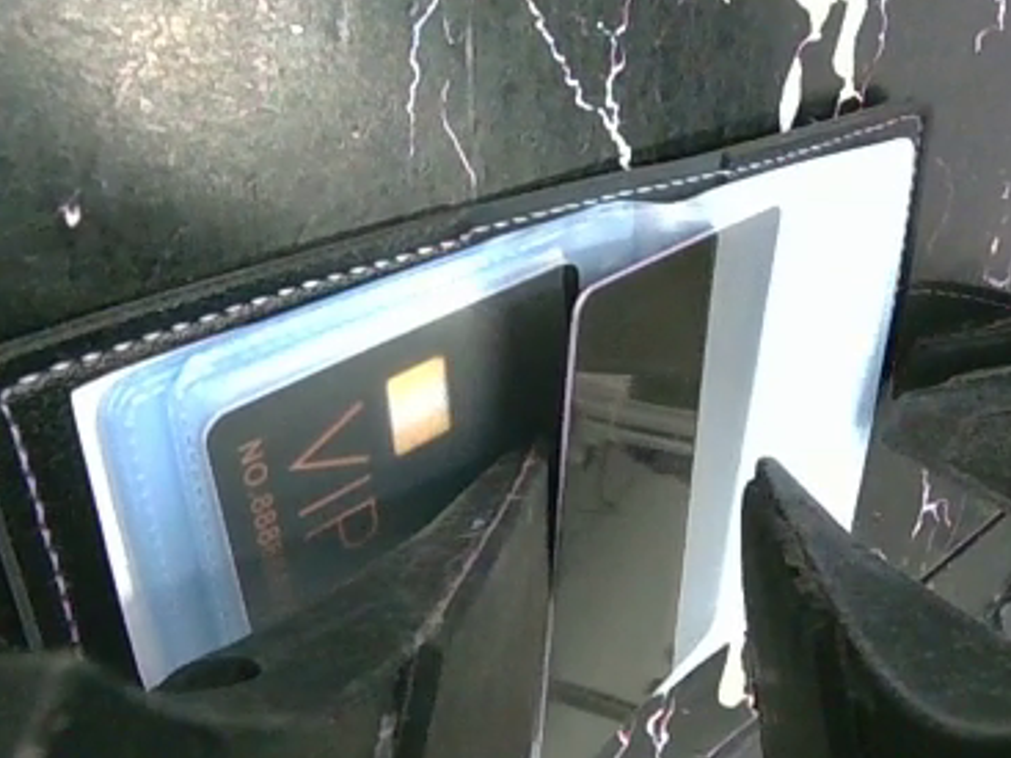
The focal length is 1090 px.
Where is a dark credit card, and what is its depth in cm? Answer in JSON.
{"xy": [340, 464], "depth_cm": 12.7}
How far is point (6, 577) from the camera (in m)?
0.109
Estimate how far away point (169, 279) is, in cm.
11.0
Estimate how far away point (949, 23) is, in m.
0.201
